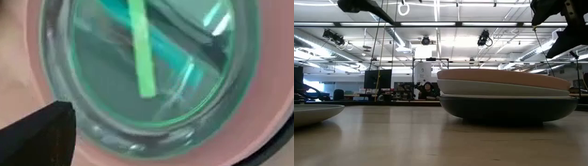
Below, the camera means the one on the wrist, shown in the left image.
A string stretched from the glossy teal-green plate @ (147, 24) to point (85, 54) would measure 2.1in.
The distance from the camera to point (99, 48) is 9.5in.
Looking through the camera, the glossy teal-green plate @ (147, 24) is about 8.7in away.
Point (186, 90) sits 8.1in from the camera.
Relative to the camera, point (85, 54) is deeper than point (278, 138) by 1.8in.
